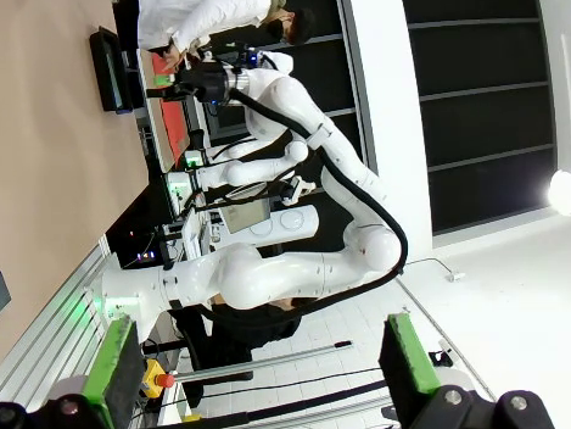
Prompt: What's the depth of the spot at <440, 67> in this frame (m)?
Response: Somewhere near 4.805 meters.

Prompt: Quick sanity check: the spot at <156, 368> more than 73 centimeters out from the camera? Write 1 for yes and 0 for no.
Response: 1

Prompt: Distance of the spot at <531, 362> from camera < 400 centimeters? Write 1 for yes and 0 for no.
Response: 1

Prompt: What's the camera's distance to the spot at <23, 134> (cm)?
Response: Close to 46.6 centimeters.

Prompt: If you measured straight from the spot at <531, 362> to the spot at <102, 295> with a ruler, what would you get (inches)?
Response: approx 138.0 inches

